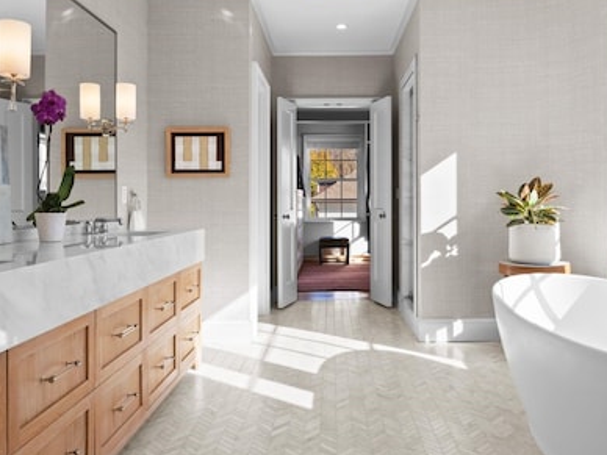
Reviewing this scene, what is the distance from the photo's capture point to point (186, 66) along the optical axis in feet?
13.1

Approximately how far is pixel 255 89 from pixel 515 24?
6.87 ft

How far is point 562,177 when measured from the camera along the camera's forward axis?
3742 millimetres

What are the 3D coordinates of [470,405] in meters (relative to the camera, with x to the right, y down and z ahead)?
(0.89, 0.95, 2.88)

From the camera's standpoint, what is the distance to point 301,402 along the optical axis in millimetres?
2976

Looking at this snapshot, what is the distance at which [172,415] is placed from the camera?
284cm

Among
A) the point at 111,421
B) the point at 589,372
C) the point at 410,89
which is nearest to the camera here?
the point at 589,372

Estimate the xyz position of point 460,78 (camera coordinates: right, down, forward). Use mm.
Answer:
(1193, -1128, 3894)

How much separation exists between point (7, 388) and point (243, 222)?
8.65 ft

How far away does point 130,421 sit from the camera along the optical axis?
240 centimetres

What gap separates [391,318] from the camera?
15.9 ft

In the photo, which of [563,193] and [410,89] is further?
[410,89]

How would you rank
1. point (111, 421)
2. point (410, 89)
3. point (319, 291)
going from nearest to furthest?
point (111, 421), point (410, 89), point (319, 291)

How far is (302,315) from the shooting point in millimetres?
4998

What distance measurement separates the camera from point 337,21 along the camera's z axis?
15.2ft

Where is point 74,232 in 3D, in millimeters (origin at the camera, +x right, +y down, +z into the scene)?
(-1264, 18, 2995)

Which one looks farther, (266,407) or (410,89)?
(410,89)

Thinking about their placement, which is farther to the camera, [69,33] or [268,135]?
[268,135]

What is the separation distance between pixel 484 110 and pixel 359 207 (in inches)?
194

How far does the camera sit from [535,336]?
2.01m

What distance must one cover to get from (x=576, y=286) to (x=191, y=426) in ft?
7.19

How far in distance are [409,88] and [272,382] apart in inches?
108

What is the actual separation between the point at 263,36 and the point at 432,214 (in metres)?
2.36
